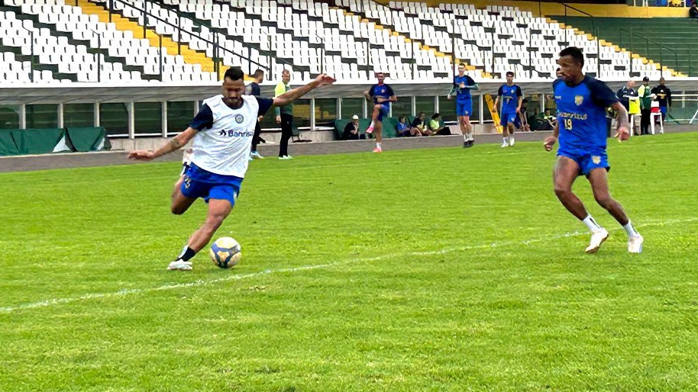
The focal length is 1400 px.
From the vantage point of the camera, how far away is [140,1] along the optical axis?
4810cm

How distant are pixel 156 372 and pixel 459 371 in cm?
170

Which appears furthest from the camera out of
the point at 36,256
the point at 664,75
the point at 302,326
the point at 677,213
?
the point at 664,75

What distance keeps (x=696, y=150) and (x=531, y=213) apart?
52.1ft

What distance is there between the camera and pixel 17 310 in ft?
34.0

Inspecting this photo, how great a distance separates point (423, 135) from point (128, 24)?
1019 centimetres

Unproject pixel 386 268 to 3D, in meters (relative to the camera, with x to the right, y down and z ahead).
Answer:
(0.32, 0.63, 12.06)

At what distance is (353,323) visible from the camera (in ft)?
30.5

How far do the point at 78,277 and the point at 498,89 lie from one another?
35.0m

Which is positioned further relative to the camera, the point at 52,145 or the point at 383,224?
the point at 52,145

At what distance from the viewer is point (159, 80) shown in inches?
1655

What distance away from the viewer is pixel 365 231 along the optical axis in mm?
15430

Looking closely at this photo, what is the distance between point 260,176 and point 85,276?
14.0 metres

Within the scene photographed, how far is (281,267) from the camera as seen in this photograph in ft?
40.9

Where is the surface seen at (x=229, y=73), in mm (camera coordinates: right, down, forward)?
(-1016, -1048, 12015)

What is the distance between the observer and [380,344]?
8.49 meters

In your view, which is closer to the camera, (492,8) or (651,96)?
(651,96)

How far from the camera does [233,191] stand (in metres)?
12.4

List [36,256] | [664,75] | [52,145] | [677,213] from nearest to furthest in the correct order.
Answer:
[36,256] < [677,213] < [52,145] < [664,75]

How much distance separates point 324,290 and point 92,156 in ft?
83.5

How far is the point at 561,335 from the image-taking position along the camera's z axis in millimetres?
8615

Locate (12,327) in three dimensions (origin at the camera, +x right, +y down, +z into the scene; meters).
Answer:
(-2.23, 0.87, 9.56)

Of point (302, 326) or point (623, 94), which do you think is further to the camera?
point (623, 94)
